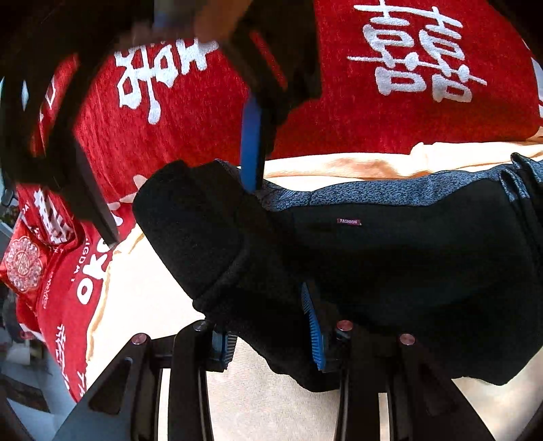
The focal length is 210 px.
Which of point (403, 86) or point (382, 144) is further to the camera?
point (382, 144)

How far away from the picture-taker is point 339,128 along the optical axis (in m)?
0.215

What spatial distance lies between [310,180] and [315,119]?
0.073m

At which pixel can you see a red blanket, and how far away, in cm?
(210, 115), 21.4 cm

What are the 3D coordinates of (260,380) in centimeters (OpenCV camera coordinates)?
(-1.0, 12.1, 13.6)

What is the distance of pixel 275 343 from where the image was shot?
0.088 metres

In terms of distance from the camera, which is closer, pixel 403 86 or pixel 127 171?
pixel 403 86

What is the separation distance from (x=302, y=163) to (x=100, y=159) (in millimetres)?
352

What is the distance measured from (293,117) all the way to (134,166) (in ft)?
0.847

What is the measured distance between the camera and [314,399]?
11.6 centimetres

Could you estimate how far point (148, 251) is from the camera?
271mm

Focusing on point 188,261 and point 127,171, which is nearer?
point 188,261

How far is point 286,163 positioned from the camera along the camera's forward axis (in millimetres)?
249

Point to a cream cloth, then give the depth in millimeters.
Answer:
[142,305], 217 millimeters

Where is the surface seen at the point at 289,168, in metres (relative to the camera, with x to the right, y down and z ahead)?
(0.021, -0.075, 0.247)

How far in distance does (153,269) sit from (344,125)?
301mm

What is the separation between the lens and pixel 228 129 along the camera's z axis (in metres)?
0.227

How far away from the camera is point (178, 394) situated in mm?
40

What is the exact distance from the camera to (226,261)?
0.249 ft
